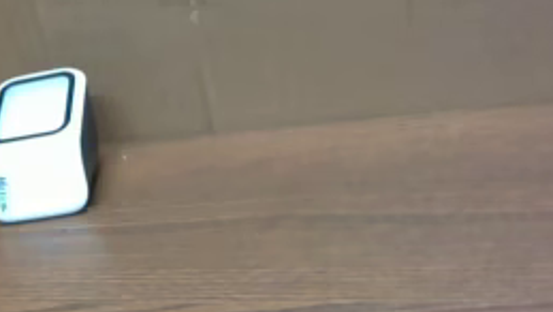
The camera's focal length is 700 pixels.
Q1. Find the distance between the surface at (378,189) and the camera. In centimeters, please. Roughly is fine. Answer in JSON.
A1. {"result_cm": 53}

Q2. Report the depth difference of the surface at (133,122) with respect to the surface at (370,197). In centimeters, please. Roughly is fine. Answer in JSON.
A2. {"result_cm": 15}

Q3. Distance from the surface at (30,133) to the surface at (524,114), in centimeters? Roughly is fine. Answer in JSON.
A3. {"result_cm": 40}

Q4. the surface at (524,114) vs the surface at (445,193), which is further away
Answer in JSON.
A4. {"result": "surface at (524,114)"}

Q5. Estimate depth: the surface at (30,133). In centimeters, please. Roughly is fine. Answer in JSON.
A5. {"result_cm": 54}

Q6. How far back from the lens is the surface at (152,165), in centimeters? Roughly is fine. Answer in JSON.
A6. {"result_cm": 62}

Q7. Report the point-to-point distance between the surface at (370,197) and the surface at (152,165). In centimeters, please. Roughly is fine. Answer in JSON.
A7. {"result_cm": 20}

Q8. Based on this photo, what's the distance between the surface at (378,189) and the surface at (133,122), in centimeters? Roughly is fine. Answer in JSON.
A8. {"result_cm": 26}

